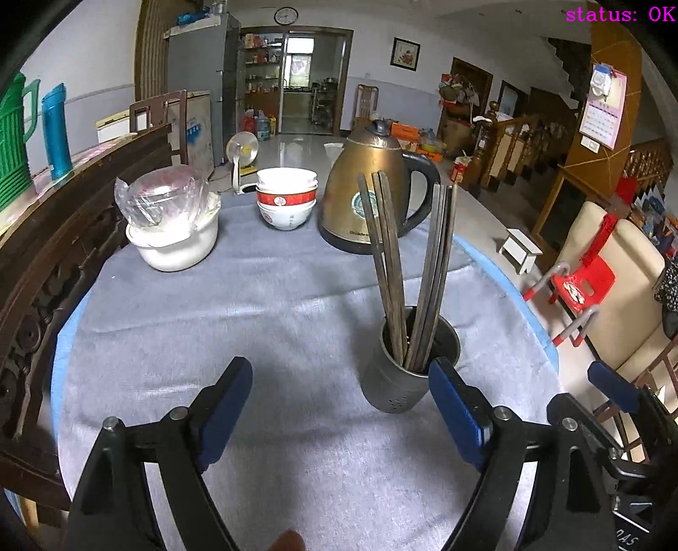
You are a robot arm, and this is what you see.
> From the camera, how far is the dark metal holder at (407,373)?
About 202 mm from the camera.
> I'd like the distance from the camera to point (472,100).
About 3496 mm.
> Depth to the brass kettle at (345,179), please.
The depth is 403 mm.
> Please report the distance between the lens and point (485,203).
The camera is 2466 mm from point (485,203).
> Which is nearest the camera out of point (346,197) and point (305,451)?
Looks like point (305,451).
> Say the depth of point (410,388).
219 mm from the camera.
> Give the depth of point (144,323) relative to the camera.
Approximately 307 mm.
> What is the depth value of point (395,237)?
The depth is 220 mm.
